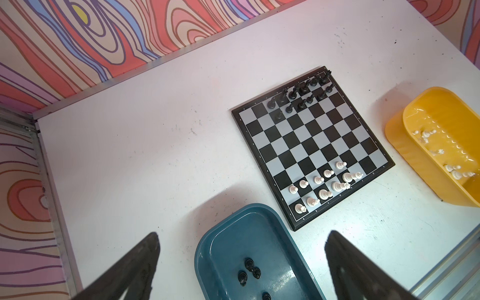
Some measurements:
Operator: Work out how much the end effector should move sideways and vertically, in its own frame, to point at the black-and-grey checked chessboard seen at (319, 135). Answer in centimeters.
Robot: You'd move 19.0 centimeters to the right and 6.8 centimeters down.
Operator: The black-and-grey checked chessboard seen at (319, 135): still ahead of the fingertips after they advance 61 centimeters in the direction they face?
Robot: No.
